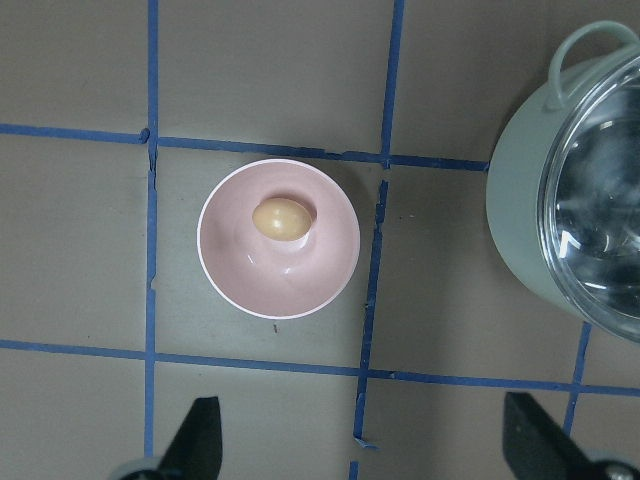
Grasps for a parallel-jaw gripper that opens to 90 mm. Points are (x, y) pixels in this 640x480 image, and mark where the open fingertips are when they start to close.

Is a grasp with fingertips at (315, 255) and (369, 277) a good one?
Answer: Yes

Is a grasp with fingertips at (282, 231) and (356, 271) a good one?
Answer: Yes

